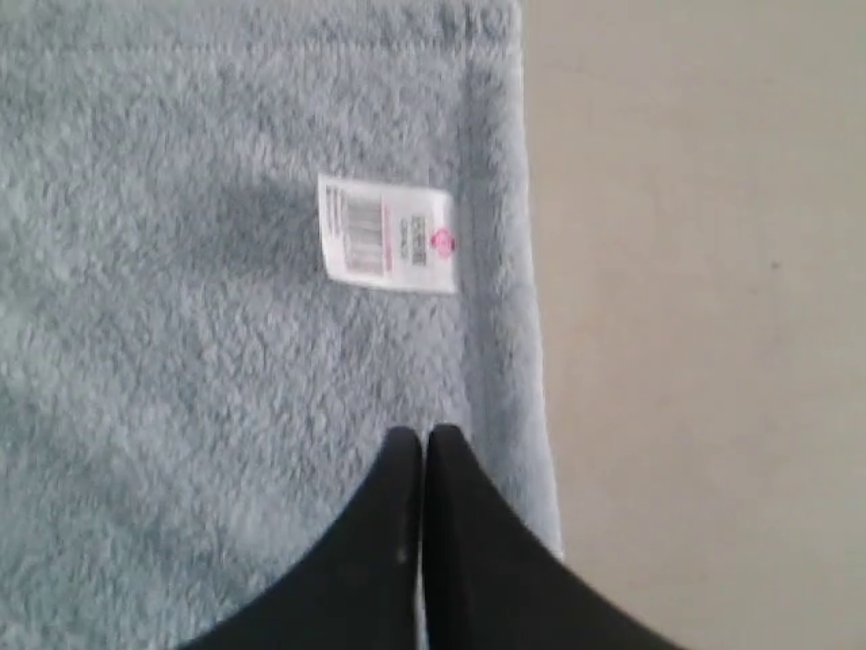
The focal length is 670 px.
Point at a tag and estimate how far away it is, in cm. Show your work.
Location: (386, 233)
Edge pixels: (320, 228), (456, 245)
Span in pixels = √((456 − 320)² + (245 − 228)²) = 137 px
True span ≈ 4.2 cm
Distance = focal length × true span / span in pixels = 670 × 4.2 / 137 = 20.5 cm
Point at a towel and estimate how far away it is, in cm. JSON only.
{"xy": [203, 392], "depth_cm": 19.0}
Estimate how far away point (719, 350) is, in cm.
21.4
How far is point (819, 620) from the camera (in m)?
0.201
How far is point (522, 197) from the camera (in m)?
0.216
